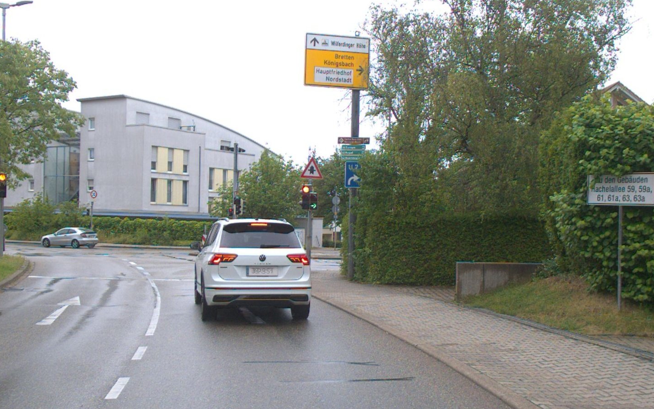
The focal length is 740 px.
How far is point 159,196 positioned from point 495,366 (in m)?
61.3

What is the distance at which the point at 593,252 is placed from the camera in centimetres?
1120

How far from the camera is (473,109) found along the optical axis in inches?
738

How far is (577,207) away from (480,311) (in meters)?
2.58

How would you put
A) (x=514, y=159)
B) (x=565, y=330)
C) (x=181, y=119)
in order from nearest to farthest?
(x=565, y=330)
(x=514, y=159)
(x=181, y=119)

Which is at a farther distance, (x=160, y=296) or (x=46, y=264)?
(x=46, y=264)

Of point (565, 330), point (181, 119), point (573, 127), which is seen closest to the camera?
point (565, 330)

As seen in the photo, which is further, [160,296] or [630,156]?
[160,296]

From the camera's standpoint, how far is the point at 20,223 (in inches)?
2486

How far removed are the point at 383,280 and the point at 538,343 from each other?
1061 centimetres

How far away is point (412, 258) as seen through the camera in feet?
65.1

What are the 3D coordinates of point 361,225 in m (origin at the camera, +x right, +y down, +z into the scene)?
(1.02, 0.60, 21.64)

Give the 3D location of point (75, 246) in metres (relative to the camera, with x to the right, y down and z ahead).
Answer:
(-17.47, 2.79, 50.69)

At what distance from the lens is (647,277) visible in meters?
10.7

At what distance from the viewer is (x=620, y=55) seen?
18.3 m

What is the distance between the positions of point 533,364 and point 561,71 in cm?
1168

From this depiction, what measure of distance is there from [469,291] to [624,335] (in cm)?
452

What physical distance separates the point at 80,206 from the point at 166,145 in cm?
1056

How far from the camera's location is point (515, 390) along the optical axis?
6.88 m

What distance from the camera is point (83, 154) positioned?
70131mm

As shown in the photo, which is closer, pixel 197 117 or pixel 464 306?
pixel 464 306

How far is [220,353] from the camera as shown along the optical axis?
9.11 metres

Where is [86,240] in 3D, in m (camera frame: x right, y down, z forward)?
(-16.61, 2.37, 50.40)
